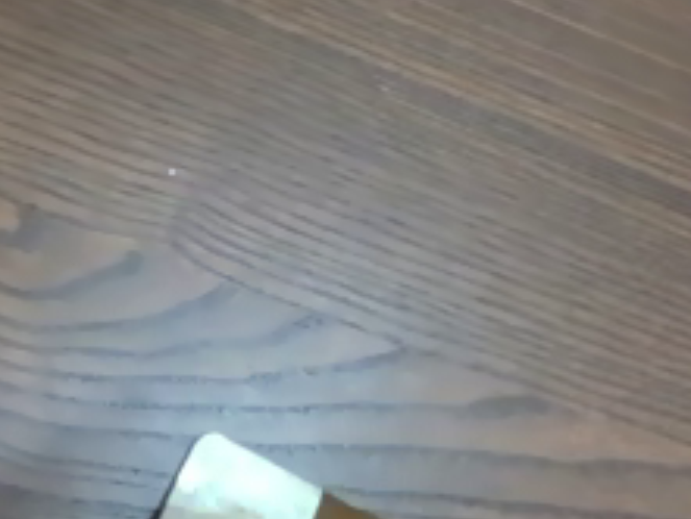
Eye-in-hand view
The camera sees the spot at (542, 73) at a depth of 38.3 cm.
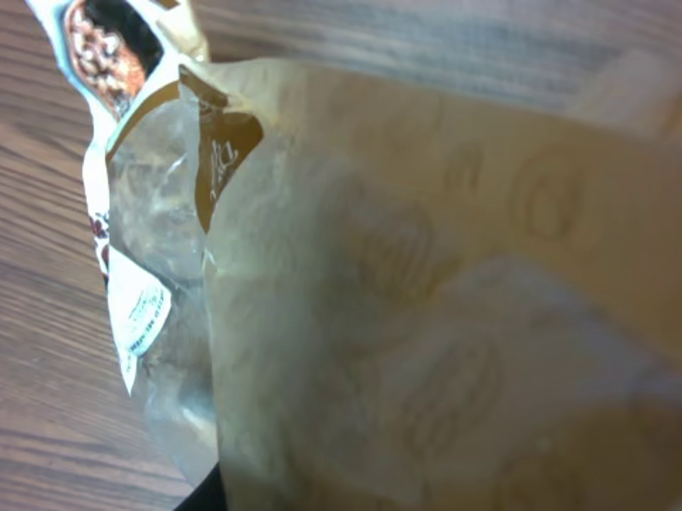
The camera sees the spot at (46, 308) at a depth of 24.6 cm.
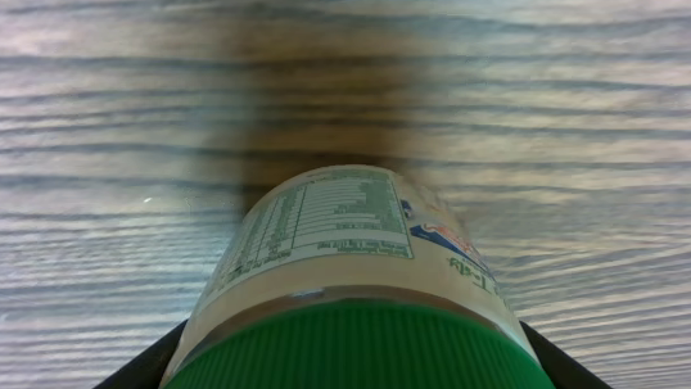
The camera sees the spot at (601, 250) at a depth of 12.4 cm.
